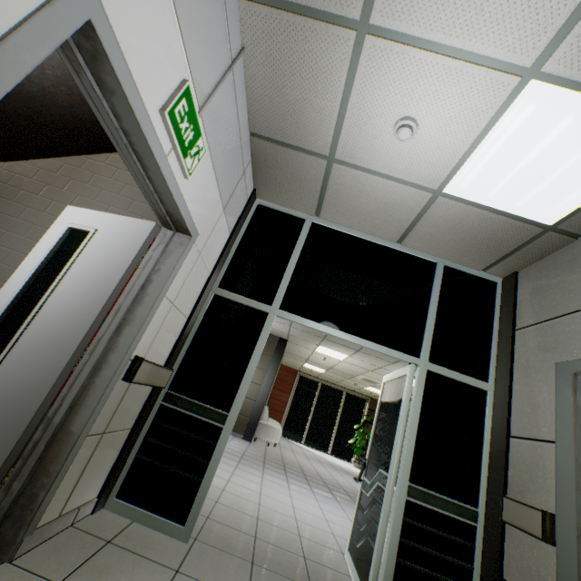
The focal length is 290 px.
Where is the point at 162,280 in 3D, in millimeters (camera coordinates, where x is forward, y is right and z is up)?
(2117, -930, 69)

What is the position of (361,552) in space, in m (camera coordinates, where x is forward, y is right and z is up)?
(2.69, 0.66, -2.42)

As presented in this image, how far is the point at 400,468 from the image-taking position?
8.45 ft

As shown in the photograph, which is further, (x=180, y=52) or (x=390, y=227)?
(x=390, y=227)

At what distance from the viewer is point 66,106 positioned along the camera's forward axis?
2961 mm

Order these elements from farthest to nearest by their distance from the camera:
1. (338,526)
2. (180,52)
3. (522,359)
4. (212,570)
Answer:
1. (338,526)
2. (522,359)
3. (212,570)
4. (180,52)

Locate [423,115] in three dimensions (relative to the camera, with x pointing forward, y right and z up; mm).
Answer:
(2053, 940, 1235)

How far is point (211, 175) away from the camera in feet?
7.40

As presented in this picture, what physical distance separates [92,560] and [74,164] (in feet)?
12.4

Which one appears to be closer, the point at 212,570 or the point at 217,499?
the point at 212,570

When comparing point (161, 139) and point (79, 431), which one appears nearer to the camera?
point (161, 139)

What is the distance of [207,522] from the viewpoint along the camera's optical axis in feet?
8.98

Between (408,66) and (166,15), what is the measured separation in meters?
1.41

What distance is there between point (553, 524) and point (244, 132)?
12.2 feet

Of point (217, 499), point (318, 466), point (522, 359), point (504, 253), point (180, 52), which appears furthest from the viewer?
point (318, 466)

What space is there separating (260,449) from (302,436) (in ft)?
24.0

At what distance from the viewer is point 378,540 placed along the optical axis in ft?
7.73

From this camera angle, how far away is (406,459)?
2584 mm

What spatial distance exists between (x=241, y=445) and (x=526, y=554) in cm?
662

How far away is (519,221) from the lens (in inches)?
101

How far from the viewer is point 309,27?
1818 millimetres

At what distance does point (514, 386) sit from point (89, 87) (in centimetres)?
367

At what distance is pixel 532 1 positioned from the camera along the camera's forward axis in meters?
1.42
